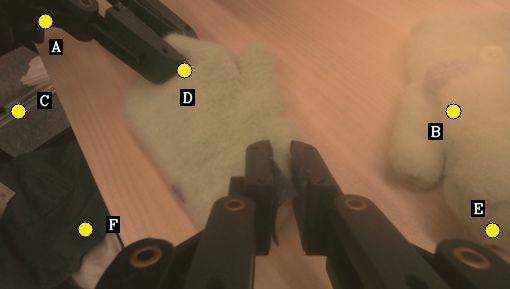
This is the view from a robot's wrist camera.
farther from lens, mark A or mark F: mark F
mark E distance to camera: 8.6 cm
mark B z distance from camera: 10.3 cm
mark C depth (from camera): 111.8 cm
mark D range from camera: 11.6 cm
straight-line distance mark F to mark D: 19.1 cm
